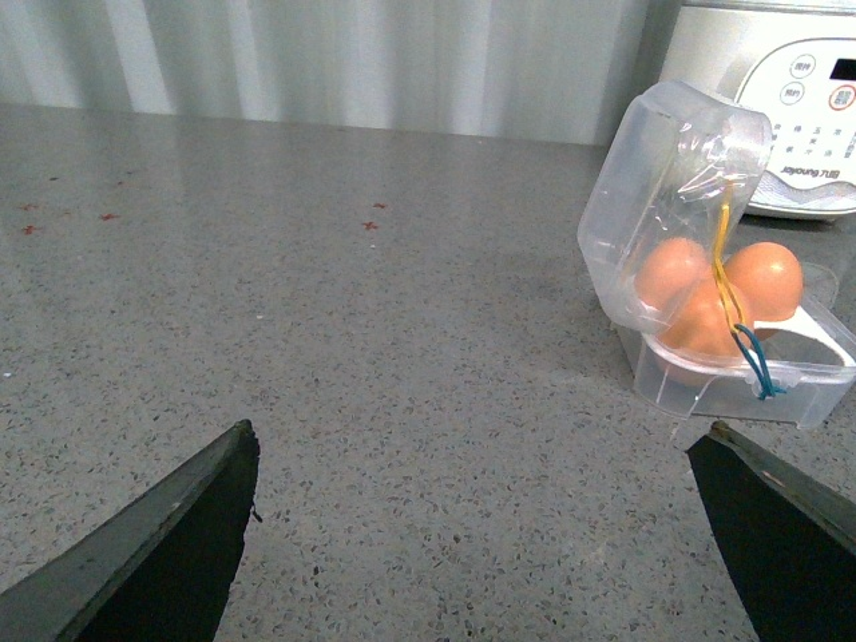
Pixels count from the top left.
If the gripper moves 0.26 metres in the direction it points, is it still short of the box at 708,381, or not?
no
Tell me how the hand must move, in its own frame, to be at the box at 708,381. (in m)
It's 0.119 metres right, 0.072 metres down and 0.119 metres forward.
